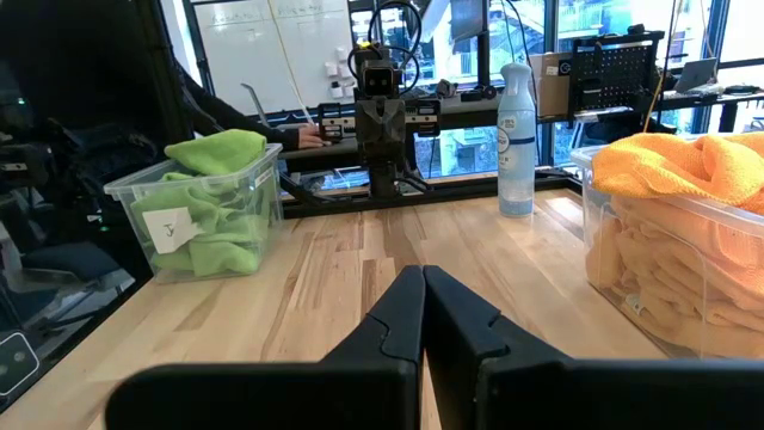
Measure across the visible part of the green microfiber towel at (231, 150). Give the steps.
True size ≈ 12.2 cm
Endpoints: (181, 164), (266, 142)
Size in pixels = √((266 − 181)² + (164 − 142)²) = 88 px
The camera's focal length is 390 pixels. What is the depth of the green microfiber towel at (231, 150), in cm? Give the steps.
Depth = focal length × true size ÷ size in pixels = 390 × 12.2 ÷ 88 = 54.1 cm
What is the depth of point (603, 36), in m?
2.119
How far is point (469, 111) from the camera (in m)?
1.076
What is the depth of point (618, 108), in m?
2.257
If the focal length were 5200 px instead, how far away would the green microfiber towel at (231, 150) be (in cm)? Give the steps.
Depth = focal length × true size ÷ size in pixels = 5200 × 12.2 ÷ 88 = 720.9 cm
